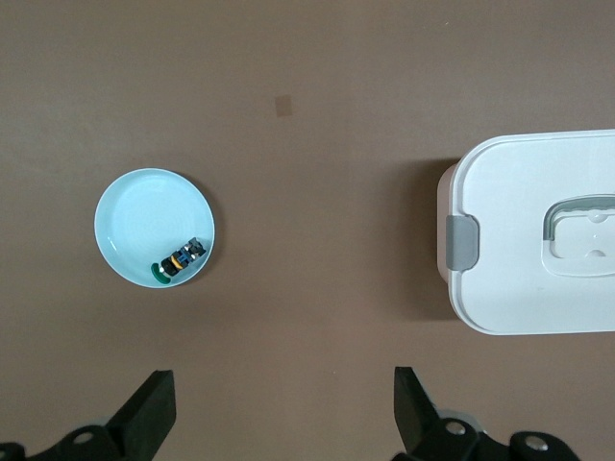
<question>Where along the depth axis is the spot at [282, 25], counting from the camera in millimeters? Format: JSON</question>
<answer>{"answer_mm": 539}</answer>
<question>What depth would a depth sensor at the camera report for the spot at [42, 66] in millimeters? Format: JSON</question>
<answer>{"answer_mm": 550}</answer>
<question>Estimate the distance between the camera and the spot at [176, 378]. Measure in millimeters. Format: JSON</question>
<answer>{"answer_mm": 622}</answer>
